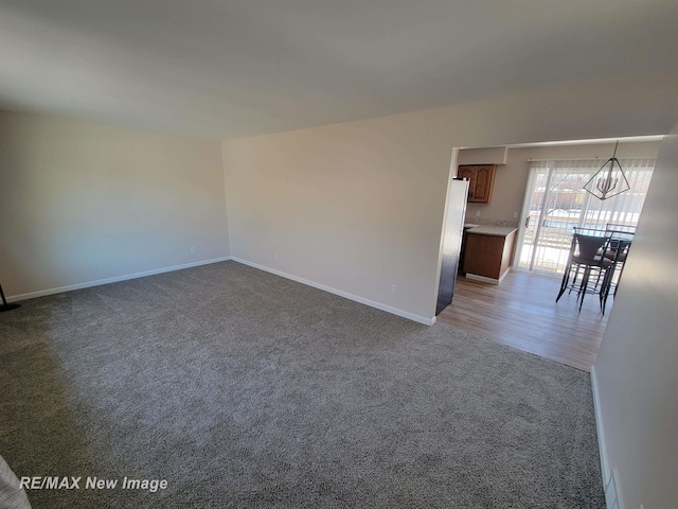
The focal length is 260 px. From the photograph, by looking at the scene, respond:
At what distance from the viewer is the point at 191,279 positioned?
459 cm

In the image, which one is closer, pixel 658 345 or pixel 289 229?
pixel 658 345

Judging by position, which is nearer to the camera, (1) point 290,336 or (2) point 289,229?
(1) point 290,336

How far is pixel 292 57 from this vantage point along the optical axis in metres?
1.73

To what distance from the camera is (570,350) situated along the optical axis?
2734mm

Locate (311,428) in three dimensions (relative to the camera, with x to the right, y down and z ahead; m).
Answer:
(-0.18, 1.19, 1.79)

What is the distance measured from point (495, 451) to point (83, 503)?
2319 millimetres

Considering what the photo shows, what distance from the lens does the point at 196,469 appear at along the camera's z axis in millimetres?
1520

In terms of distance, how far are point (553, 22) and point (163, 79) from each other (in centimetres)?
264

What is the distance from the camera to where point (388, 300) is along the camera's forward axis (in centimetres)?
354

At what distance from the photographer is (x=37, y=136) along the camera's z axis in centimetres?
345

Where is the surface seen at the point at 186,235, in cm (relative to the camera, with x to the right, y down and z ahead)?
(-296, -36, 511)

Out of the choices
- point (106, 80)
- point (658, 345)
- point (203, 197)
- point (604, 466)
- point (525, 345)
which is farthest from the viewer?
point (203, 197)

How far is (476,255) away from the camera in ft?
15.9

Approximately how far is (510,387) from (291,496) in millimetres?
1873

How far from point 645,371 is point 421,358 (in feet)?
4.91

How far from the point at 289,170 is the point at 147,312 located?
2810 millimetres

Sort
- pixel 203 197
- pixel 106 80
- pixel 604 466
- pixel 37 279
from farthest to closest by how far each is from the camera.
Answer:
pixel 203 197
pixel 37 279
pixel 106 80
pixel 604 466

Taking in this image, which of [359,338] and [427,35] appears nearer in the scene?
[427,35]

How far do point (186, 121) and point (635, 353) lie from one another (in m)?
4.91

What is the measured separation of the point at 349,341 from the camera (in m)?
2.83

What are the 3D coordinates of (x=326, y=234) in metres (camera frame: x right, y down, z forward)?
(-0.19, -0.30, 4.01)

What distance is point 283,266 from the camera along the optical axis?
15.8ft
